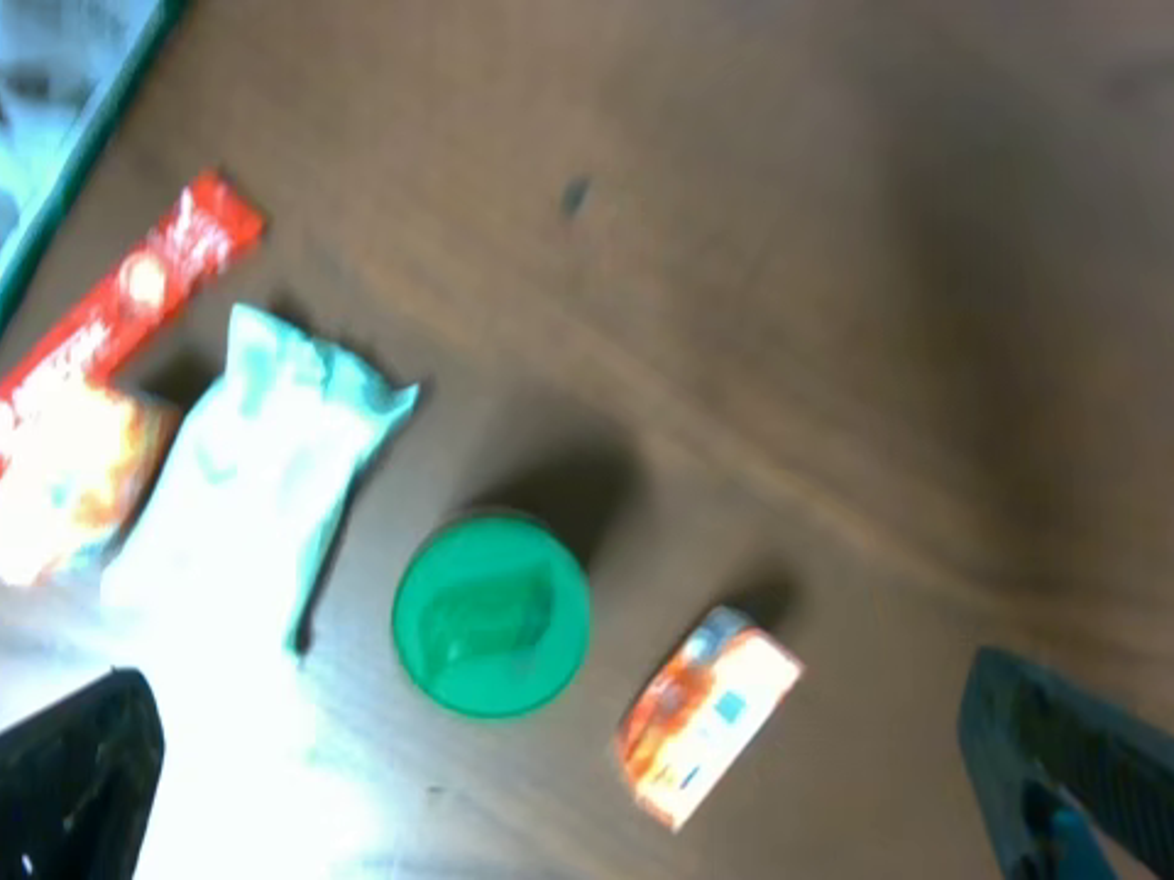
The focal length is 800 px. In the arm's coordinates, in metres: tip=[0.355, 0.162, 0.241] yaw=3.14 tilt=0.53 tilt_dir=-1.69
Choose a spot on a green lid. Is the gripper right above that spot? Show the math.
Green lid: at (492, 590)
Spot straight below the gripper: (508, 594)
Error right in the image ≈ -0.005 m
Error up in the image ≈ 0.001 m
Image right, in the arm's axes = (cos(yaw), sin(yaw)) = (cos(3.14), sin(3.14)) = (-1.000, 0.002)
Image up, in the arm's axes = (-sin(yaw), cos(yaw)) = (-0.002, -1.000)
Move = error right × image right + error up × image up = -0.005 × (-1.000, 0.002) + 0.001 × (-0.002, -1.000) = (0.005, -0.001) m
New position = tip + move = (0.355, 0.162) + (0.005, -0.001) = (0.360, 0.161) m
Length of the move = √(0.005² + (-0.001)²) = 0.005 m
Lined up (within 0.02 m)? 0.005 < 0.02, so yes
